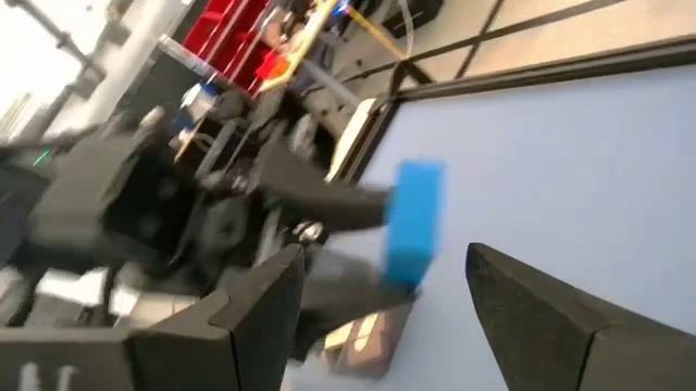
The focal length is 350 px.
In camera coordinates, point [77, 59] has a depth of 3.39 m.
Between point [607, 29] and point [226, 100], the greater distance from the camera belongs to point [226, 100].
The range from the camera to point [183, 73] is 3.86 m.
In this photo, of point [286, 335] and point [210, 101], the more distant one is point [210, 101].
